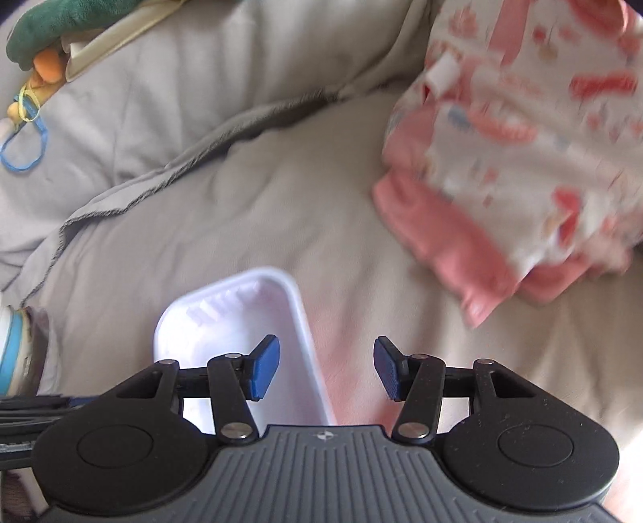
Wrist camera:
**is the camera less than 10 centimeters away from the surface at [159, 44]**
No.

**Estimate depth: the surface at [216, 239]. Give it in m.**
0.288

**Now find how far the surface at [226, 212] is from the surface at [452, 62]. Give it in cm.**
28.2

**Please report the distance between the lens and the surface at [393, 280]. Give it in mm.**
216

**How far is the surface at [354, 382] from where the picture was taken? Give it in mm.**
182

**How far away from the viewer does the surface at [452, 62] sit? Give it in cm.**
21.5

